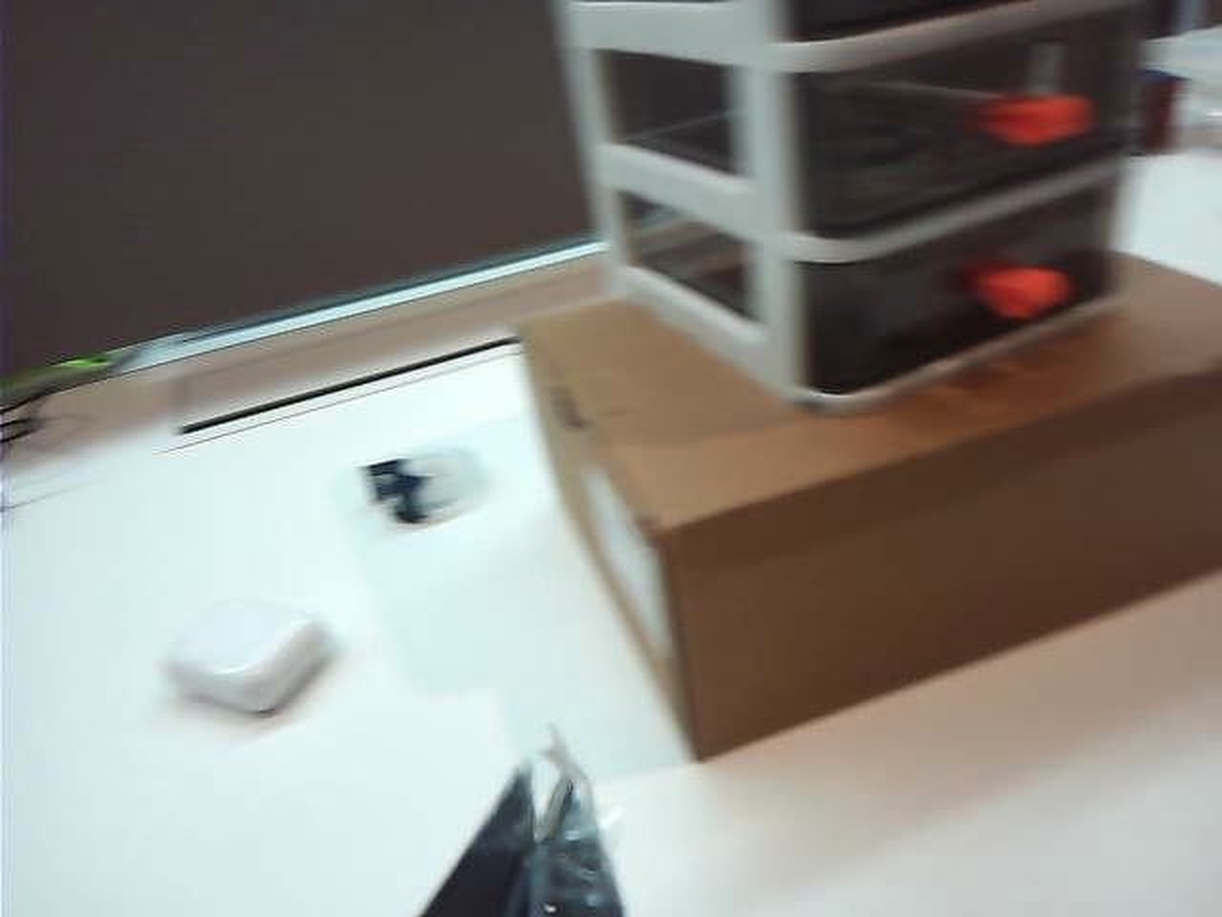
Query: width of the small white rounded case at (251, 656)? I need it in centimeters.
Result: 5.1 cm
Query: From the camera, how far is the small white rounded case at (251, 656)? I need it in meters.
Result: 0.309 m
